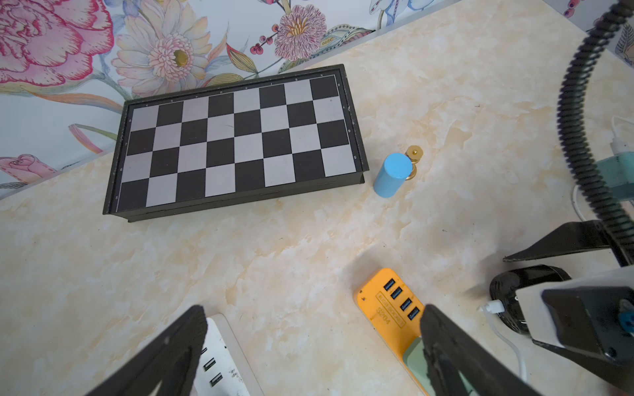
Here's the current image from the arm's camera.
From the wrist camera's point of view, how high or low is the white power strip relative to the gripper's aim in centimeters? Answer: 15.3 cm down
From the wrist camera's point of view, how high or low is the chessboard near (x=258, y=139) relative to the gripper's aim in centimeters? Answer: 1.8 cm up
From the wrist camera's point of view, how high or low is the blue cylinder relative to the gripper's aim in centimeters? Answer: 0.5 cm up
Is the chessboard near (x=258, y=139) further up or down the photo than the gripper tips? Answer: up
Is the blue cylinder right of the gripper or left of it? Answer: right
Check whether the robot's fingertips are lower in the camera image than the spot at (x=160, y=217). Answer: yes
